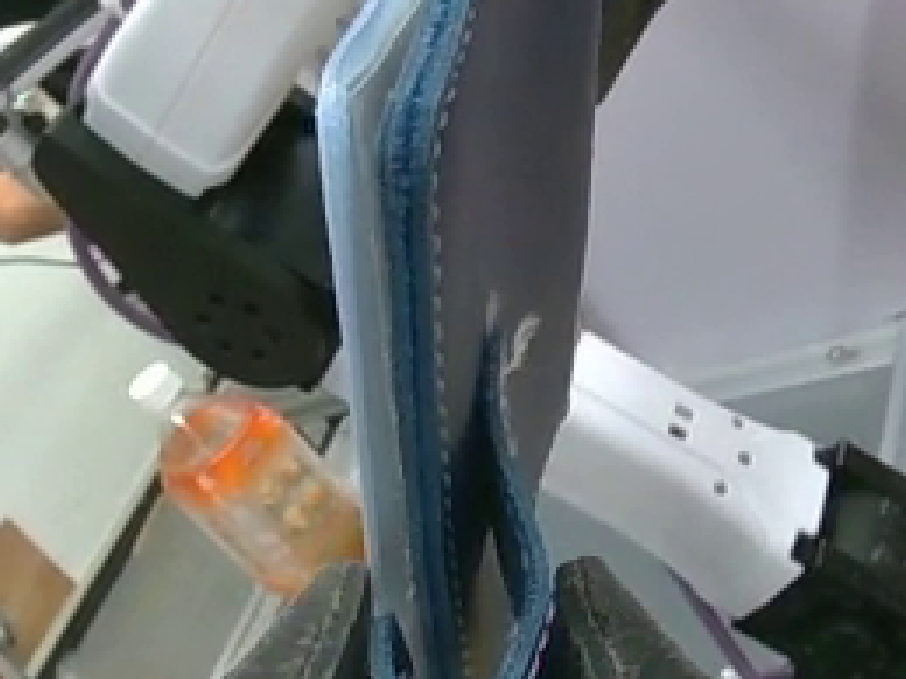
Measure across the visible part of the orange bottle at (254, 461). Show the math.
Physical span: about 8.9 cm
Endpoints: (195, 521), (289, 427)
Span in pixels = sqrt((289 - 195)^2 + (521 - 427)^2) = 133 px
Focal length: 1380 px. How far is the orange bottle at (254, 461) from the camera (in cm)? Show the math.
Depth = focal length * physical span / span in pixels = 1380 * 8.9 / 133 = 92.3 cm
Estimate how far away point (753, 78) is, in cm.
74.6
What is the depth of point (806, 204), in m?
0.798
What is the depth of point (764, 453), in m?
0.545
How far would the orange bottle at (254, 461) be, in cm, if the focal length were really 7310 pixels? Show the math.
Depth = focal length * physical span / span in pixels = 7310 * 8.9 / 133 = 489.2 cm
